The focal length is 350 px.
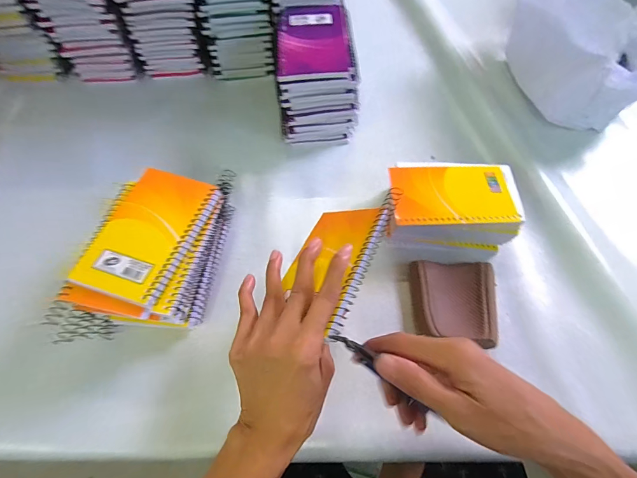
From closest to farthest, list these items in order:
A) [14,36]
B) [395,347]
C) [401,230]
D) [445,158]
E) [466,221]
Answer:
[395,347], [466,221], [401,230], [445,158], [14,36]

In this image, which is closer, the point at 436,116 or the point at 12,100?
the point at 436,116

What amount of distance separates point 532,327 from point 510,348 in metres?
0.036

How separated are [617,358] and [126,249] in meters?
0.480

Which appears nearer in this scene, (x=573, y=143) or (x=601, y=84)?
(x=601, y=84)

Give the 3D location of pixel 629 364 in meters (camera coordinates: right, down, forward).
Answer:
(0.303, 0.123, 0.333)

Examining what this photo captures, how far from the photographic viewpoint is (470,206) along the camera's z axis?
1.243 ft

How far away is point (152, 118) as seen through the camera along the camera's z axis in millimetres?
549

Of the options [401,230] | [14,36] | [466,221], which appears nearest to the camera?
[466,221]

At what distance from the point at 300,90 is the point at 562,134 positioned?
1.198 feet

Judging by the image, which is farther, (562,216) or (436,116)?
(436,116)

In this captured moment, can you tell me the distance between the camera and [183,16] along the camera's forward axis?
50.7cm

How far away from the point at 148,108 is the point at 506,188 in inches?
20.54

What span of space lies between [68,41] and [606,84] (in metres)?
0.720

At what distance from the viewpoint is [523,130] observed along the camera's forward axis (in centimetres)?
48.4

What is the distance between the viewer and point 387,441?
1.030 ft

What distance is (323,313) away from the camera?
258 millimetres

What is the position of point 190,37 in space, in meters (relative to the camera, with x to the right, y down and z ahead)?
(-0.189, -0.298, 0.541)

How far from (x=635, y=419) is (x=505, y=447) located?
221mm

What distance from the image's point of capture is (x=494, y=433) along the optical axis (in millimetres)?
199

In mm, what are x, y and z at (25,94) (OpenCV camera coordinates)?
(-457, -224, 573)

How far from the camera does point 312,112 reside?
1.512 ft

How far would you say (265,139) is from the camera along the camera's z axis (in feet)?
1.699
